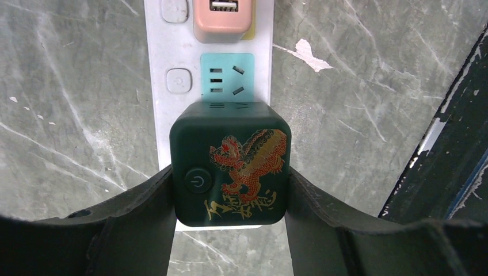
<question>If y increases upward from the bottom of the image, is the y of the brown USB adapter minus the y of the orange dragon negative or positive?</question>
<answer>Positive.</answer>
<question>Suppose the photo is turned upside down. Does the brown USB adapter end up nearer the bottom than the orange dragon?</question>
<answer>Yes.</answer>
